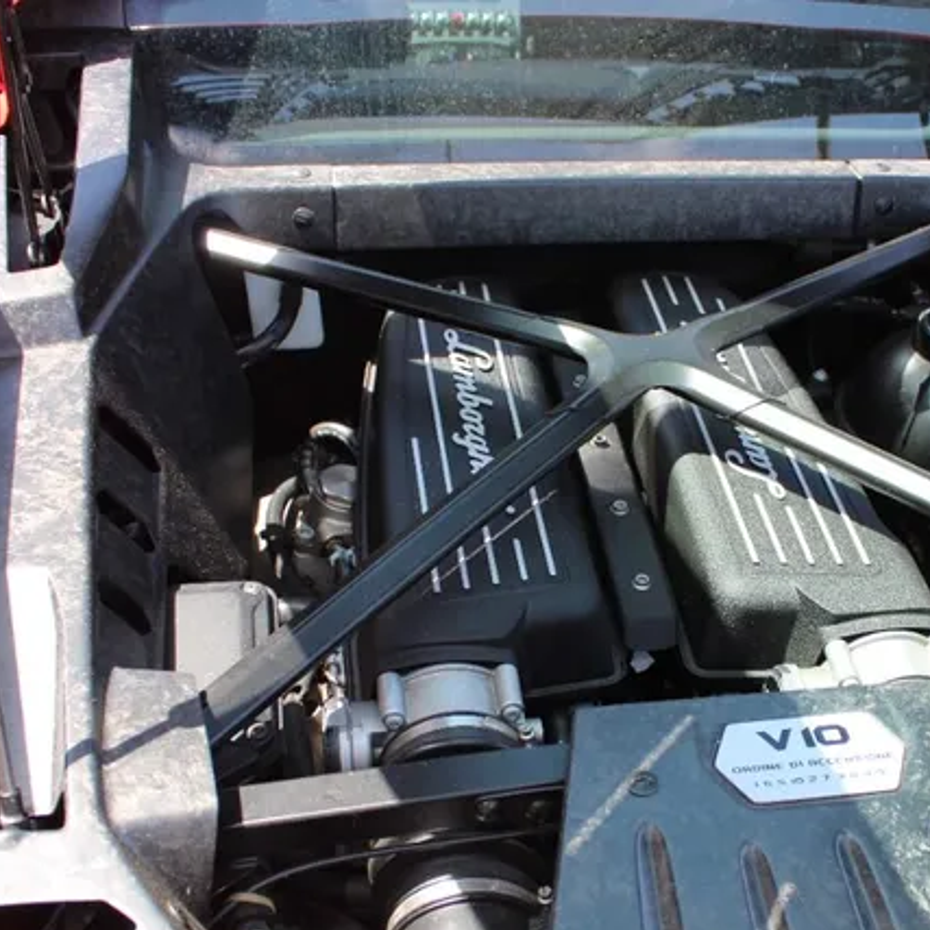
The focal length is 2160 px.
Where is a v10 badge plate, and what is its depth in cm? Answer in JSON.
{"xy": [811, 759], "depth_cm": 170.1}
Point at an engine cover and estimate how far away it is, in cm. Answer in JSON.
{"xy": [512, 549], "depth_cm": 192.4}
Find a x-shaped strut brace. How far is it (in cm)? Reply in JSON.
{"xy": [613, 399], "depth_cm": 199.4}
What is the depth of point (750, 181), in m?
2.179
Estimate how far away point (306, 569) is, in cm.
214.6
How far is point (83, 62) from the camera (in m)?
2.123
